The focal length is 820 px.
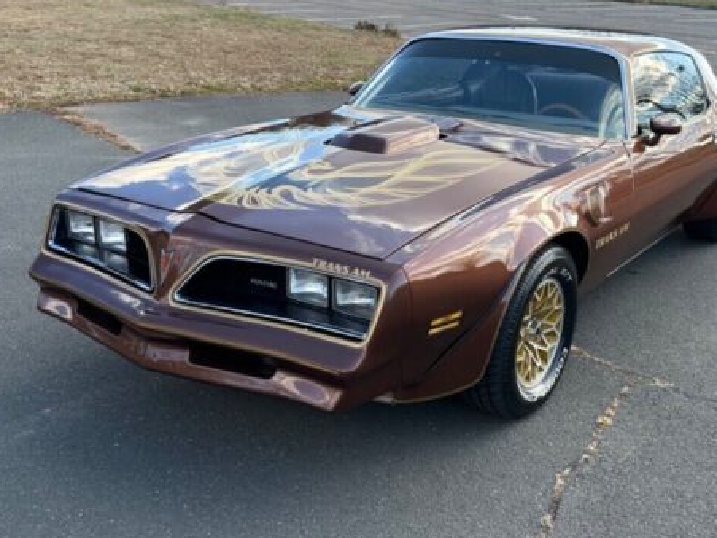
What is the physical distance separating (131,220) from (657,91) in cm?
285

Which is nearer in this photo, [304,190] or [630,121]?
[304,190]

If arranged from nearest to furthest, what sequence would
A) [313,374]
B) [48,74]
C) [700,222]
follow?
[313,374], [700,222], [48,74]

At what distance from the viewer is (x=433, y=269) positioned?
101 inches

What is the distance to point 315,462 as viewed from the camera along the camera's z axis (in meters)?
2.94

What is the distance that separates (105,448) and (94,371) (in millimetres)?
625

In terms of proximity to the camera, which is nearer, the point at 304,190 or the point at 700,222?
the point at 304,190

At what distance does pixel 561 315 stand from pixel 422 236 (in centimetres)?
94

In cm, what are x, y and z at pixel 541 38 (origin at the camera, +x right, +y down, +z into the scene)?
(95, -120, 420)

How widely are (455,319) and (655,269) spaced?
8.61 feet

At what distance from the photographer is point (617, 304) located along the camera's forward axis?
4.32m

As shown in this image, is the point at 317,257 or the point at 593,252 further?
the point at 593,252

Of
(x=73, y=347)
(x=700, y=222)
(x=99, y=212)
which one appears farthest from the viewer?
(x=700, y=222)

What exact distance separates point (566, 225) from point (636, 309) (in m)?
1.37

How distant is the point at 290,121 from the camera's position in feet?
13.6

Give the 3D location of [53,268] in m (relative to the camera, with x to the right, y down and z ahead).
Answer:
(-1.14, -0.01, 3.17)

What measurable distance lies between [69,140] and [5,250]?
2991 mm

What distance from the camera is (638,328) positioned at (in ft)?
13.2

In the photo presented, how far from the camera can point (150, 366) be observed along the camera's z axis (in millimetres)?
2761

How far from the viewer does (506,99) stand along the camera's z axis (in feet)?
13.2

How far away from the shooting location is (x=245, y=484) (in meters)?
2.81

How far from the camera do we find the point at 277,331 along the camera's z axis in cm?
256

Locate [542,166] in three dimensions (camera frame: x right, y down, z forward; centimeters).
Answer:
(75, -42, 331)
